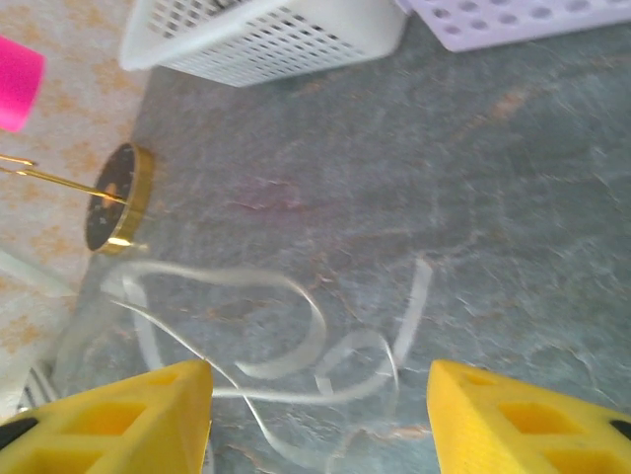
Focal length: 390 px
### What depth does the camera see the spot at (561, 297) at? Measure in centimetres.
16.6 centimetres or so.

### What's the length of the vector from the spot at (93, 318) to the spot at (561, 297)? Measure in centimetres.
52.3 centimetres or so.

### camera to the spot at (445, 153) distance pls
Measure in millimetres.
I'd estimate 221 millimetres.

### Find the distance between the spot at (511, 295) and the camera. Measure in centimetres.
Roughly 18.0 centimetres.

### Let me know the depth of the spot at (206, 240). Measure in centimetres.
Somewhere near 36.4 centimetres.

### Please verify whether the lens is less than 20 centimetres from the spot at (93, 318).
No

